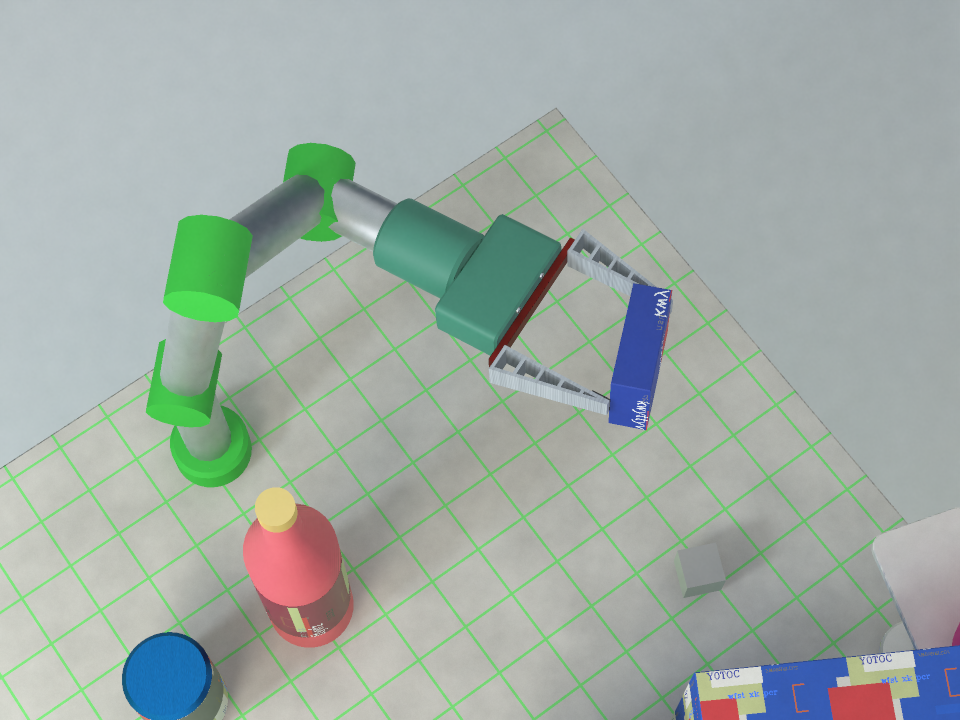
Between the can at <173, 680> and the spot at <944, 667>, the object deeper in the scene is the can at <173, 680>.
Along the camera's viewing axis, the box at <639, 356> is 1.32 m out.
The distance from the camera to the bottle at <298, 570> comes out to 1.44 m.
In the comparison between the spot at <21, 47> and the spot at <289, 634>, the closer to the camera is the spot at <289, 634>.
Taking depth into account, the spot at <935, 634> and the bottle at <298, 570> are 0.51 m apart.
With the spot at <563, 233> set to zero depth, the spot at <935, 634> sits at -0.31 m.
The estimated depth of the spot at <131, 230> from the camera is 2.69 m.
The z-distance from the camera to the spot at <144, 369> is 2.61 m.
